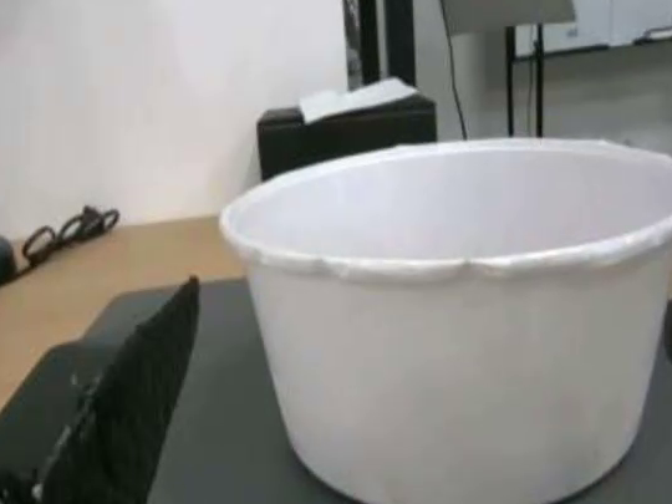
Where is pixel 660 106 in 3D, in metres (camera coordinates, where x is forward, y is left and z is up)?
(2.959, -1.624, 0.548)

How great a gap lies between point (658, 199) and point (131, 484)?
274 millimetres

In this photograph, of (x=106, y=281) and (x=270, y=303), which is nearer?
(x=270, y=303)

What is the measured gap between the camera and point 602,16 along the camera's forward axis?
2.708 meters

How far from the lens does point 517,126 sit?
2.896 metres

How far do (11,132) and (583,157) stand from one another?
26.64 inches

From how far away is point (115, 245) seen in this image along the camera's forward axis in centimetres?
70.1

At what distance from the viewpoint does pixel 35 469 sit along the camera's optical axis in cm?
7.8

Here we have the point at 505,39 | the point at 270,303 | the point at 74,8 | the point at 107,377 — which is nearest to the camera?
the point at 107,377

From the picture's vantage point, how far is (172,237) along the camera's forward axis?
70.9 centimetres

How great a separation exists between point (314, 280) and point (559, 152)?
20.8 cm

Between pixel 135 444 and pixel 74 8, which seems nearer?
pixel 135 444

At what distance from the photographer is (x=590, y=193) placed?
0.344 m

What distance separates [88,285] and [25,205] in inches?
9.74

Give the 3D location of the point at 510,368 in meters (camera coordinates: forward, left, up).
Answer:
(0.220, -0.066, -0.033)

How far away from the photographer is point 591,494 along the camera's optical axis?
256 mm

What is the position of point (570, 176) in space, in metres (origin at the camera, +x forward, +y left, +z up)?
(0.358, -0.141, 0.034)

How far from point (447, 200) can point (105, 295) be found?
0.325 m

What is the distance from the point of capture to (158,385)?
0.110m

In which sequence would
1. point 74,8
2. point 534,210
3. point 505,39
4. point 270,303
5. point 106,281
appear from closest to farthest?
point 270,303
point 534,210
point 106,281
point 74,8
point 505,39

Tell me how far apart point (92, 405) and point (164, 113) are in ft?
2.357

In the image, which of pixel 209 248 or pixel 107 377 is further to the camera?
pixel 209 248

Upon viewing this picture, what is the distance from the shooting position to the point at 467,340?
21.6 cm
